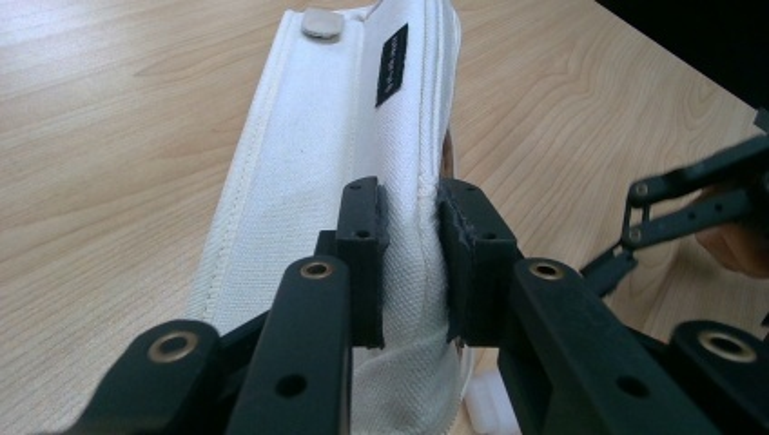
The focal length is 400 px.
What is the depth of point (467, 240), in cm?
8.6
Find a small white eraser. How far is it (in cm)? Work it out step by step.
Position in the image: (321, 22)
Edges: (304, 21), (342, 27)
Apparent size = sqrt((342 - 304)**2 + (27 - 21)**2) = 38 px
Actual size ~ 2.4 cm
Distance from the camera = focal length * actual size / apparent size = 400 * 2.4 / 38 = 25.3 cm
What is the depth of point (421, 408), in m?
0.097
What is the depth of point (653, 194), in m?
0.183
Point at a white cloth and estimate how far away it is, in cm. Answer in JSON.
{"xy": [321, 140], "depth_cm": 20.9}
